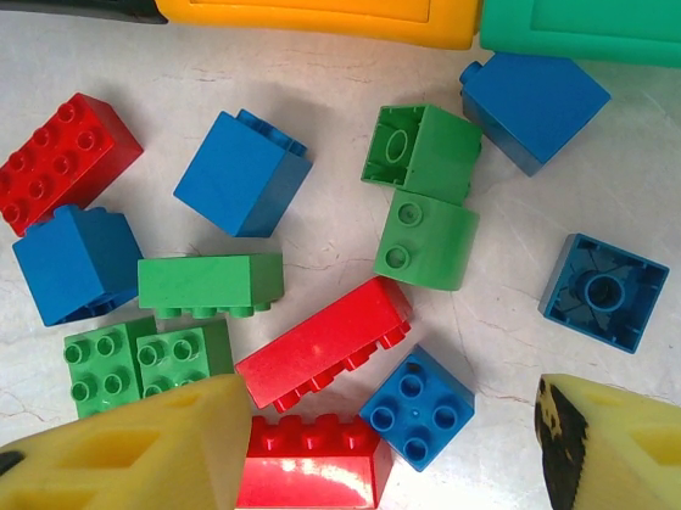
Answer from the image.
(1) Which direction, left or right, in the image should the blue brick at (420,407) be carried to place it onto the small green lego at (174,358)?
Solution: Left.
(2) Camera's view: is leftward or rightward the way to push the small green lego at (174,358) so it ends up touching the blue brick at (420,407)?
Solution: Rightward.
